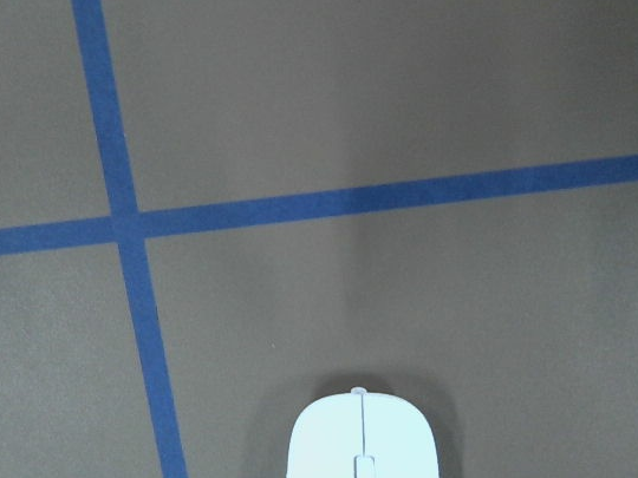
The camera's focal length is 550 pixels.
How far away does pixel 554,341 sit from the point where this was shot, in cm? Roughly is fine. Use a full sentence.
Pixel 554,341 appears at a camera distance of 22cm.

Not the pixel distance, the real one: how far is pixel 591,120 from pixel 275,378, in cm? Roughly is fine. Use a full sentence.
Going straight from pixel 591,120 to pixel 275,378 covers 15cm.

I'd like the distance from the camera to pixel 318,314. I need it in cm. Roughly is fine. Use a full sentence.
From the lens, pixel 318,314 is about 21cm away.

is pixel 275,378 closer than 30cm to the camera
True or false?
true

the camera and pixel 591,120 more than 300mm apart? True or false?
false

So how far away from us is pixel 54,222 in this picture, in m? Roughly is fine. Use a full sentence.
Measured from the camera, pixel 54,222 is 0.20m away.

